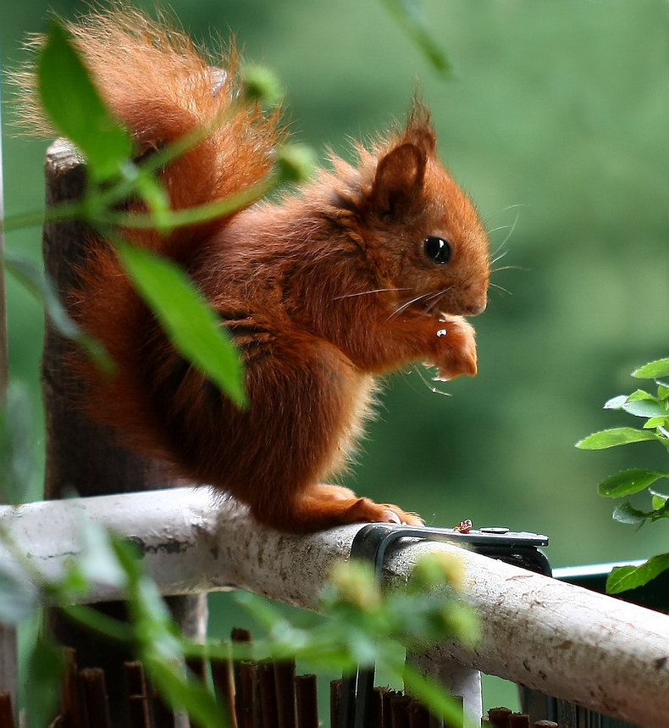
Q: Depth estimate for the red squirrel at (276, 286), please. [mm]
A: Approximately 514 millimetres.
